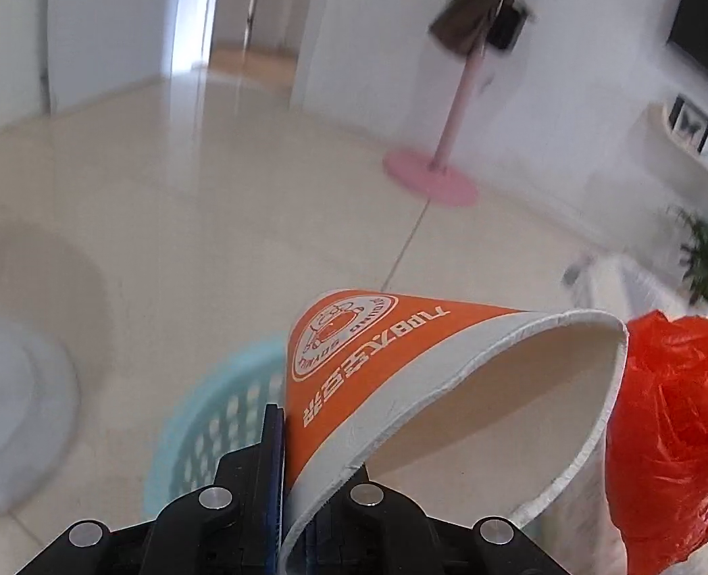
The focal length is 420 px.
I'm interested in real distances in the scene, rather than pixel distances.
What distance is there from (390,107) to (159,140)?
914mm

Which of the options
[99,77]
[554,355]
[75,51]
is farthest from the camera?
[99,77]

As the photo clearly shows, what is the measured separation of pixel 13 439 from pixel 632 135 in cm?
197.7

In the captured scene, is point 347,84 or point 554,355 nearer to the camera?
point 554,355

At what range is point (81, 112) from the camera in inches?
51.34

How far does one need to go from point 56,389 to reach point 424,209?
3.647 ft

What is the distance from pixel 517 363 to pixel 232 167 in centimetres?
120.6

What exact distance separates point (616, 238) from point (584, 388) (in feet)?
5.852

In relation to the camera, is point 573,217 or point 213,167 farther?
point 573,217

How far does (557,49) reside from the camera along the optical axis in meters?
1.231

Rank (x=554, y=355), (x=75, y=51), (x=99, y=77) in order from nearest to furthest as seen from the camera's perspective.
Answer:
(x=554, y=355), (x=75, y=51), (x=99, y=77)

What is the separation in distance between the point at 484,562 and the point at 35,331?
780 mm

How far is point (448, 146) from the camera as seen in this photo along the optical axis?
1394mm

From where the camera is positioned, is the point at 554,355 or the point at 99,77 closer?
the point at 554,355

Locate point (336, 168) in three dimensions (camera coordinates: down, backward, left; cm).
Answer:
(-39.4, -134.5, 5.0)

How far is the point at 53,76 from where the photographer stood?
1173 millimetres

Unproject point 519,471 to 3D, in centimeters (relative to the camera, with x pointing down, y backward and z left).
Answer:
(5.5, -11.3, -5.3)

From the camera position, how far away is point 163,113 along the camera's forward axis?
1407 millimetres

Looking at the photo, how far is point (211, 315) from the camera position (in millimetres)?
737

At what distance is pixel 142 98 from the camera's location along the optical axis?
1.507 metres

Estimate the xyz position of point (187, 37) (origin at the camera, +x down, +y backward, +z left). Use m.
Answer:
(-1.391, -1.850, 0.849)

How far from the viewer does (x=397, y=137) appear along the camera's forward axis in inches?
65.45

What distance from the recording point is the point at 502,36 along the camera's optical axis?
1.062 meters
